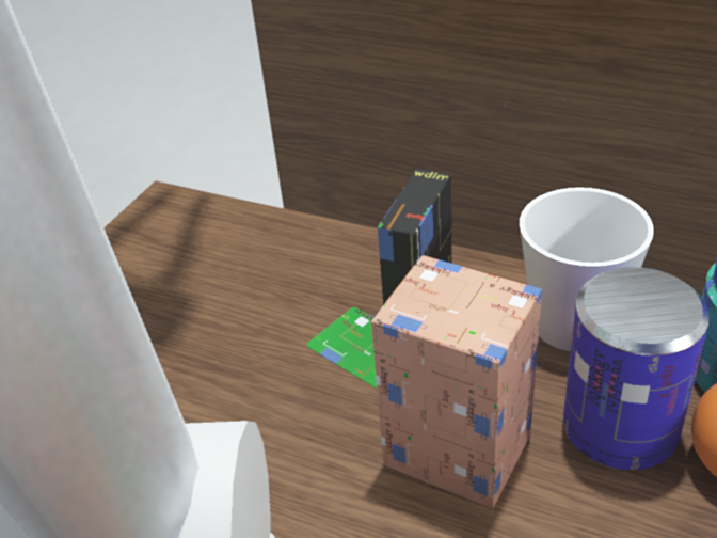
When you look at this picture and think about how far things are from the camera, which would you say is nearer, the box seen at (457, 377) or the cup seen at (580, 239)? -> box
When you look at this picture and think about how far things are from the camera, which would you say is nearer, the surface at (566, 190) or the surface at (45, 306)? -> surface at (45, 306)
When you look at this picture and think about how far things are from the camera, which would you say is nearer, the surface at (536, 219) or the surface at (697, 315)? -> surface at (697, 315)
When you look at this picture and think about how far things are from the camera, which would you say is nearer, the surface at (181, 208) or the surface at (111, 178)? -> surface at (181, 208)
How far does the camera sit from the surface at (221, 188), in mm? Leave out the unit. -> 2170
